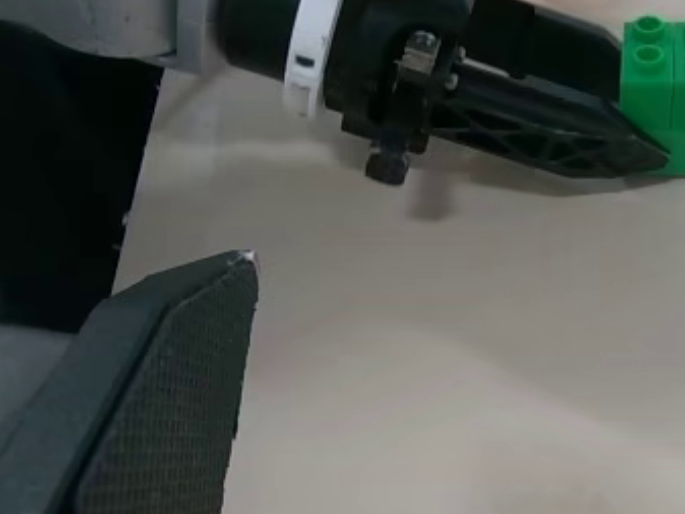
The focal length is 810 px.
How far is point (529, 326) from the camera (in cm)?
21.5
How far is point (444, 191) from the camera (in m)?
0.250
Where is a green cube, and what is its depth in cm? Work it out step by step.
Pixel: (675, 88)
Edges: (674, 21), (674, 175)
Size in the image = 175 - 21 = 154 px
True size: about 4.6 cm
Depth = focal length * true size / size in the image = 810 * 4.6 / 154 = 24.2 cm
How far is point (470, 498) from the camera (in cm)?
18.7
